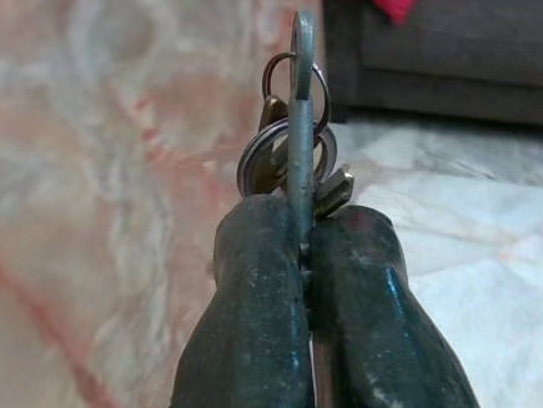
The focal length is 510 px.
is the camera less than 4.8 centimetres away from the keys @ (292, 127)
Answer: no
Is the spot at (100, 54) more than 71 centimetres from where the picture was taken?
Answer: no
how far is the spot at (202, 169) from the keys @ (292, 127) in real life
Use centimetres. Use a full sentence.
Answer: distance from the keys @ (292, 127) to the spot at (202, 169) is roughly 37.9 centimetres
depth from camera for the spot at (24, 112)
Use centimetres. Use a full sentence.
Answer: The estimated depth of the spot at (24, 112) from the camera is 26.5 centimetres.
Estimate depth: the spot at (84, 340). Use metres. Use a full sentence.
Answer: The camera sees the spot at (84, 340) at a depth of 0.328 metres.
